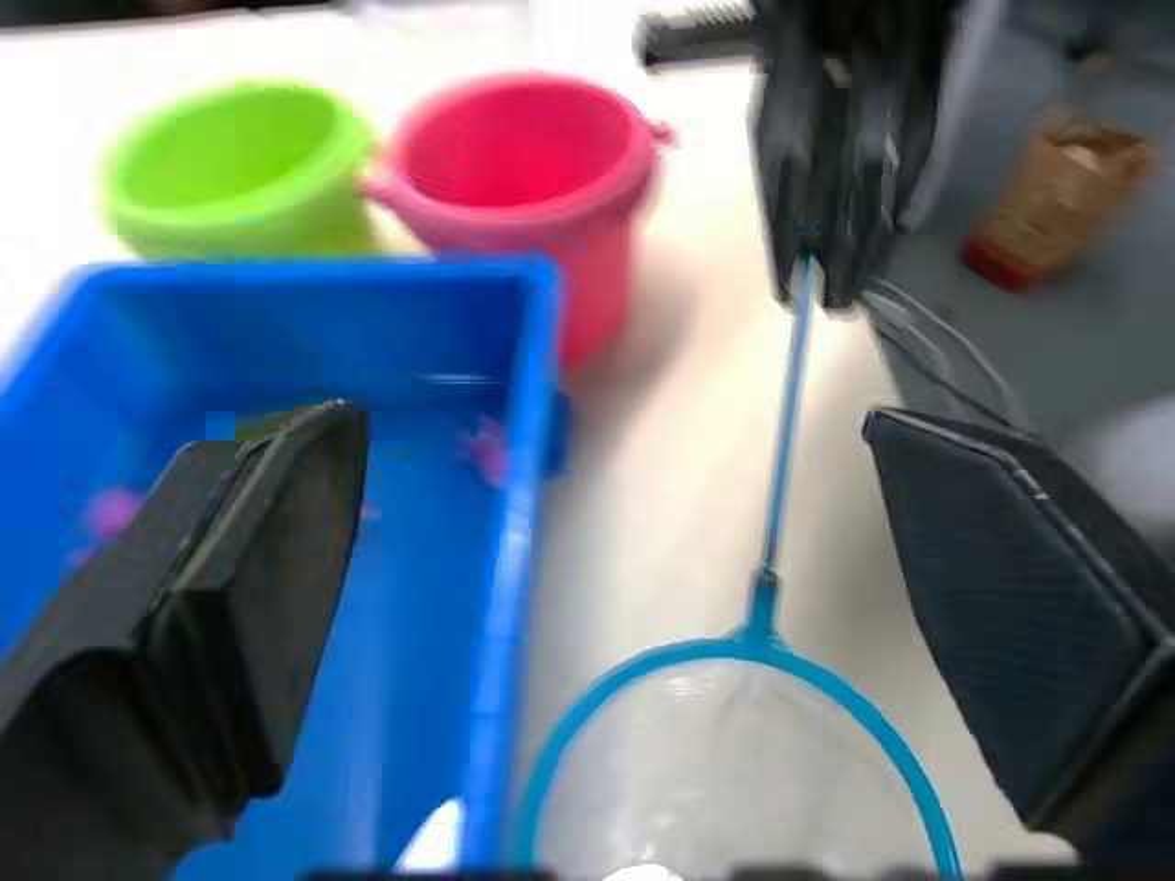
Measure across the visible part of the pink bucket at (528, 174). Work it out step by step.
True span: about 10.9 cm
Opposite edges: (441, 97), (630, 263)
Apparent span = sqrt((630 - 441)^2 + (263 - 97)^2) = 252 px
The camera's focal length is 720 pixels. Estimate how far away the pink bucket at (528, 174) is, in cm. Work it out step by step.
Depth = focal length * true span / apparent span = 720 * 10.9 / 252 = 31.1 cm
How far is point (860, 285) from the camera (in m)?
0.14
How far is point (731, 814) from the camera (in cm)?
21.6
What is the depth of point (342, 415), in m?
0.09
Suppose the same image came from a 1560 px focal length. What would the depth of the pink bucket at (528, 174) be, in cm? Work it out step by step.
Depth = focal length * true span / apparent span = 1560 * 10.9 / 252 = 67.5 cm
